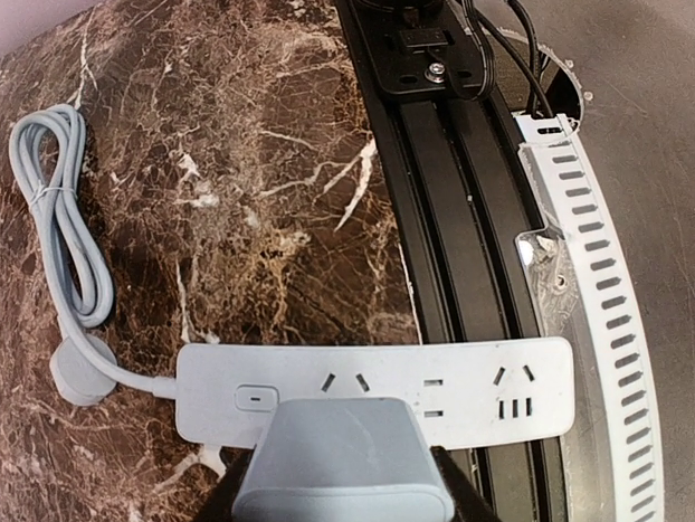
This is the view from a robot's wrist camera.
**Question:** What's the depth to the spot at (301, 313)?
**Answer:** 18.3 centimetres.

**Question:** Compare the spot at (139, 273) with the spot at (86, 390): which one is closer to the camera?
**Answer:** The spot at (86, 390).

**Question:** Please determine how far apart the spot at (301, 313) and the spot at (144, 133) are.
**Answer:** 16.1 centimetres.

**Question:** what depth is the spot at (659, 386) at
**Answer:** 15.9 centimetres.

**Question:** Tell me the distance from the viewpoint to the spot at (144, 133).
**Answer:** 22.0 centimetres.

